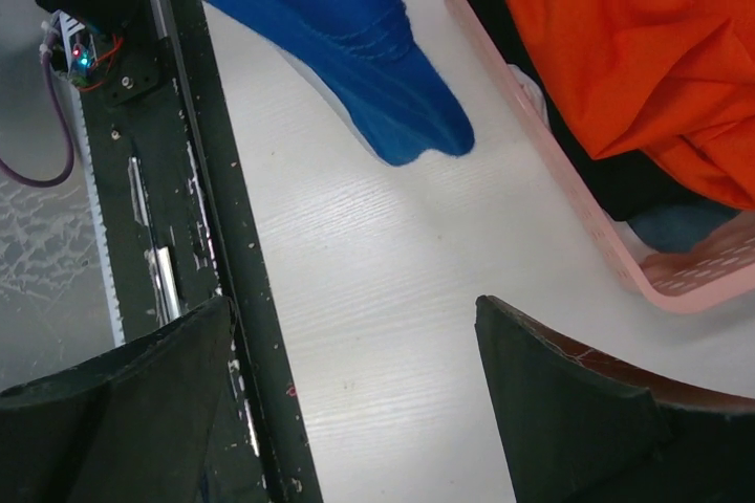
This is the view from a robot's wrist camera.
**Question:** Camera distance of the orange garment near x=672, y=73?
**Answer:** about 9 in

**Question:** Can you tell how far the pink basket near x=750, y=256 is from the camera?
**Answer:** about 9 in

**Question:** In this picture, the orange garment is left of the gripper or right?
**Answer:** right

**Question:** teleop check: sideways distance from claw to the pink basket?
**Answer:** 8 in right

